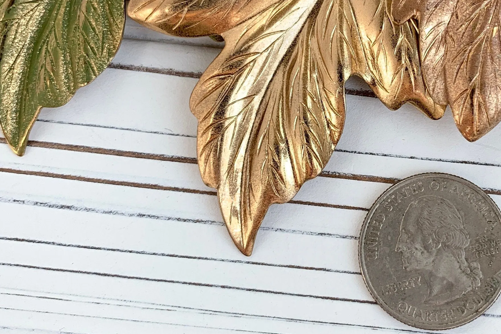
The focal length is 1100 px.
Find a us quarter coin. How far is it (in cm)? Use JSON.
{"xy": [435, 251], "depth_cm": 17.5}
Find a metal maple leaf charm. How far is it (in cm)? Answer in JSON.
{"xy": [281, 32], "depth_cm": 17.0}
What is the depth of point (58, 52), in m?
0.171
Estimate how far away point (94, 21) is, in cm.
17.1
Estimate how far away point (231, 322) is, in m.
0.175
